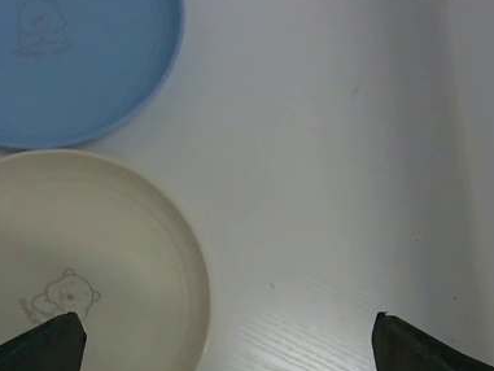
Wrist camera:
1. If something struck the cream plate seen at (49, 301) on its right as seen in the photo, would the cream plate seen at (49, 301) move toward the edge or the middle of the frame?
The edge.
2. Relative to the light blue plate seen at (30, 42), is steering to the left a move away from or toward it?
Toward.
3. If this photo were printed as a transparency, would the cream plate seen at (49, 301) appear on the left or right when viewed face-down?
Right.
